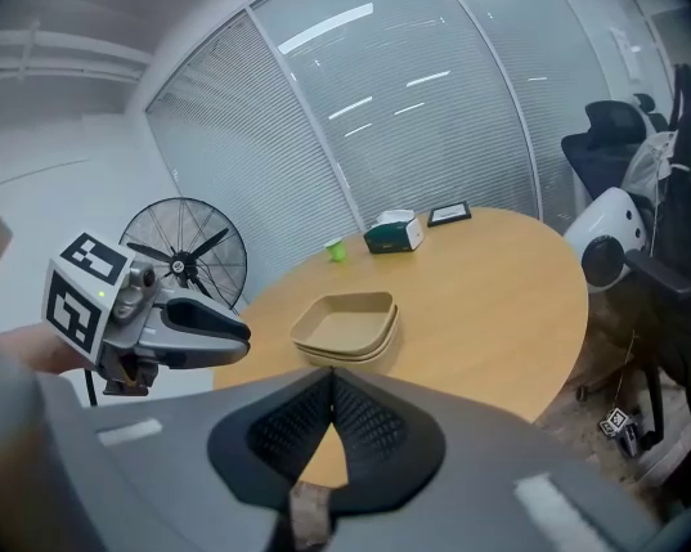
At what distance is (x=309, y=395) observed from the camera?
0.278 ft

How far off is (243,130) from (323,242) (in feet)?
2.759

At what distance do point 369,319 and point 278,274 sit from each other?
1.104 meters

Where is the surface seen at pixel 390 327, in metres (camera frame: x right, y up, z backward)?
(0.060, -0.069, -0.253)

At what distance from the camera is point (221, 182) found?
3.425 feet

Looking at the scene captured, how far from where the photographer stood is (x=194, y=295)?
0.184 meters

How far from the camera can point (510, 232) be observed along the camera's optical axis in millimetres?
399

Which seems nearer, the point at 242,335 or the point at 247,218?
the point at 242,335

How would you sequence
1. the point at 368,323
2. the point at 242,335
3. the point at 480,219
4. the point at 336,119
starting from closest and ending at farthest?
the point at 242,335
the point at 368,323
the point at 480,219
the point at 336,119

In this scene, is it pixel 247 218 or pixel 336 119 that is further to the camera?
pixel 247 218

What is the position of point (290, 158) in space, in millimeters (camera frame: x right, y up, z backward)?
(-302, 653, -954)

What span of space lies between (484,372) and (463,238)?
392mm

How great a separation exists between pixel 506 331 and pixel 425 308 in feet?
0.444

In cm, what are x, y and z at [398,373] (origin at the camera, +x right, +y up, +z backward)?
(7.0, -12.9, -23.9)

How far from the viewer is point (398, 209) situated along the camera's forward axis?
1.027 metres

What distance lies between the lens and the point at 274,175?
100.3cm

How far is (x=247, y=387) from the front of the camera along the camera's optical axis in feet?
0.234

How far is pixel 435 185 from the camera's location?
94.3cm

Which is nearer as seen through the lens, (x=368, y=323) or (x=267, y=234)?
(x=368, y=323)

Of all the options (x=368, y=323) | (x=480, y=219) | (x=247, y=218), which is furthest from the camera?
(x=247, y=218)

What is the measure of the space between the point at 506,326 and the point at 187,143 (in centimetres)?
177.1

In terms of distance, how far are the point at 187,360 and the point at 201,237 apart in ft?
3.667

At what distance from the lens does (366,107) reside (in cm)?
79.9
